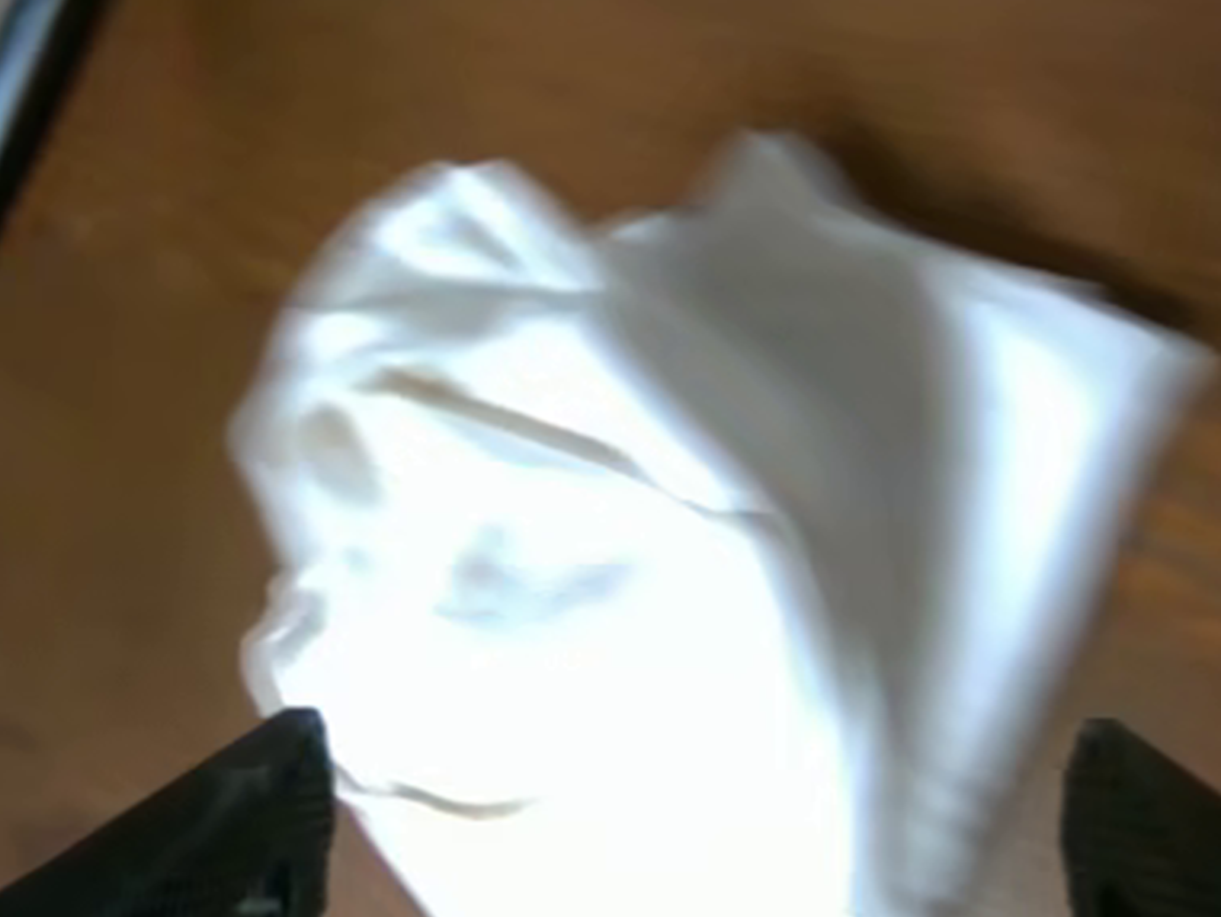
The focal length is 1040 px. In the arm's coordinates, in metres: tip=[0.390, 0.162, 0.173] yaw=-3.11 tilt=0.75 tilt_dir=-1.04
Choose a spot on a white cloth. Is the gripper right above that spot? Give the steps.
White cloth: pixel (697, 466)
Spot straight below the gripper: (994, 705)
Offset right in the picture: about -0.044 m
Offset up in the picture: about 0.049 m
Picture right, in the arm's axes = (cos(yaw), sin(yaw)) = (cos(-3.11), sin(-3.11)) = (-1.000, -0.032)
Picture up, in the arm's axes = (-sin(yaw), cos(yaw)) = (0.032, -1.000)
Move = offset right * picture right + offset up * picture up = -0.044 * (-1.000, -0.032) + 0.049 * (0.032, -1.000) = (0.046, -0.048) m
Goal = tip + move = (0.390, 0.162) + (0.046, -0.048) = (0.436, 0.114) m
Distance to move = sqrt(0.046^2 + (-0.048)^2) = 0.066 m
Lined up (within 0.02 m)? 0.066 >= 0.02, so no
